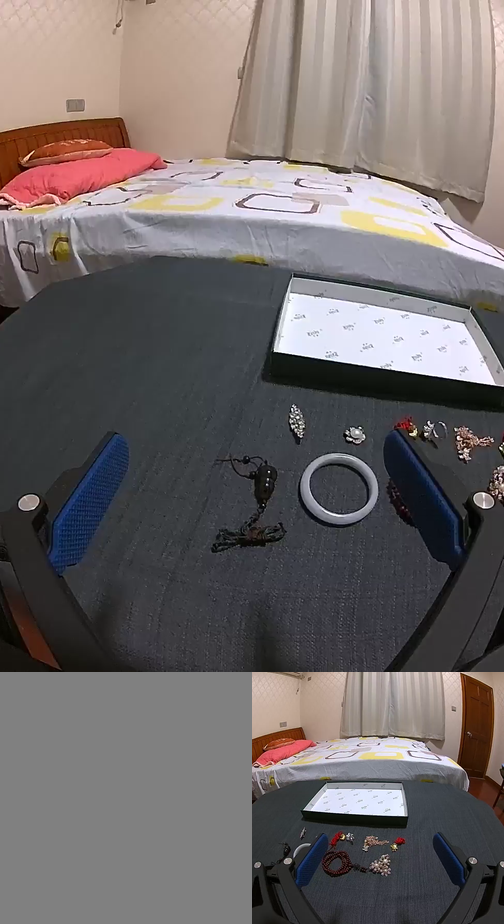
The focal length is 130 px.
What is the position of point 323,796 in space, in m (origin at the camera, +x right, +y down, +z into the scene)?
(-0.222, -0.006, 0.483)

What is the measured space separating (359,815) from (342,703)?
7.090ft

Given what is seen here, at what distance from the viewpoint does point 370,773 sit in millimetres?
670

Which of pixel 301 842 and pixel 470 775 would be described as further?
pixel 470 775

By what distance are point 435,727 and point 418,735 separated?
33.4 centimetres

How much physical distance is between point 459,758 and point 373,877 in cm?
236.6

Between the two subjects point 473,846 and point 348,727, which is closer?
point 473,846

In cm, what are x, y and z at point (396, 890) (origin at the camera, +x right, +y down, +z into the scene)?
(3.3, 17.3, 18.9)

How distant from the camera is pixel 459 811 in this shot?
1.253ft

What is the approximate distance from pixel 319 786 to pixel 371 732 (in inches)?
60.77

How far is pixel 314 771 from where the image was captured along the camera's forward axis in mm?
712

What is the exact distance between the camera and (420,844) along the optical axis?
11.11 inches

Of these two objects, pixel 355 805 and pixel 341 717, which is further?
pixel 341 717

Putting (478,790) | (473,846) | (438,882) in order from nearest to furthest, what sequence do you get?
(438,882), (473,846), (478,790)

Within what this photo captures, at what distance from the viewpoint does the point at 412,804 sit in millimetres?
433

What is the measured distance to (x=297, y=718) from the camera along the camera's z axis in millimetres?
1702

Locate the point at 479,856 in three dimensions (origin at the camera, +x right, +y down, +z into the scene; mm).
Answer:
(256, 148, 219)

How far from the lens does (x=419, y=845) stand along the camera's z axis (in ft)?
0.918

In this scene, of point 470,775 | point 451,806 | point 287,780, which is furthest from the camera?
point 470,775

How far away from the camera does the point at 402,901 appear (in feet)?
0.551

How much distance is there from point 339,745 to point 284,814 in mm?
1113

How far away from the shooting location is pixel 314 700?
1.578 m

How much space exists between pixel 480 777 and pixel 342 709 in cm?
294.0
